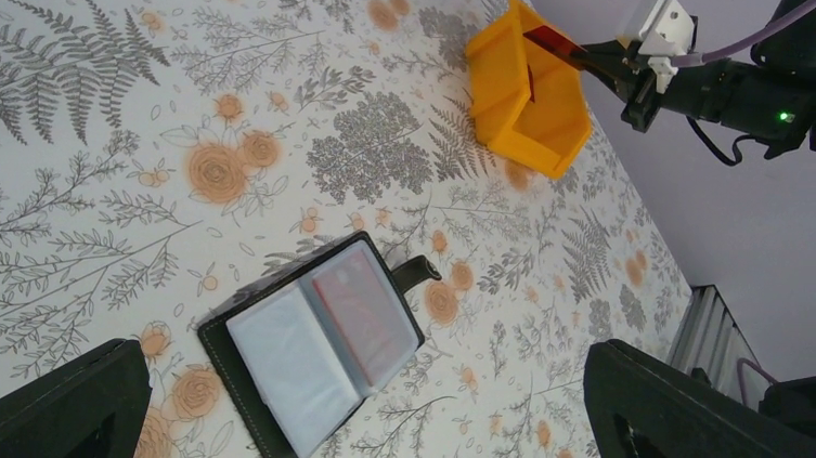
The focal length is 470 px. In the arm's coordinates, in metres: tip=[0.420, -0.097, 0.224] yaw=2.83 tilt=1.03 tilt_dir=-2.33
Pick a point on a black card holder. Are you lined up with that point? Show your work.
Black card holder: at (415, 271)
Where the gripper would land if it went straight down: (140, 401)
Error right in the image ≈ 0.195 m
Error up in the image ≈ 0.103 m
Image right, in the arm's axes = (cos(yaw), sin(yaw)) = (cos(2.83), sin(2.83)) = (-0.952, 0.307)
Image up, in the arm's axes = (-sin(yaw), cos(yaw)) = (-0.307, -0.952)
Move = error right · image right + error up · image up = 0.195 · (-0.952, 0.307) + 0.103 · (-0.307, -0.952) = (-0.217, -0.038) m
Goal = tip + move = (0.420, -0.097) + (-0.217, -0.038) = (0.203, -0.135) m
Distance to move = √((-0.217)² + (-0.038)²) = 0.220 m
Lined up (within 0.02 m)? 0.220 ≥ 0.02, so no
